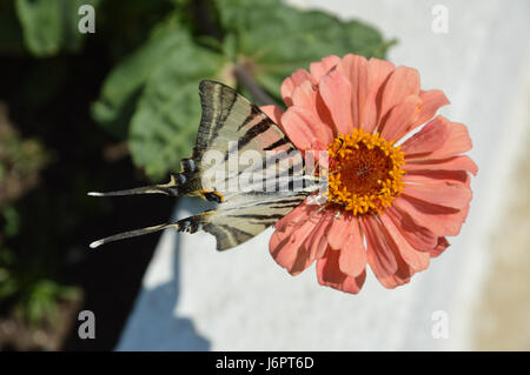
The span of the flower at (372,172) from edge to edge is 42 mm.
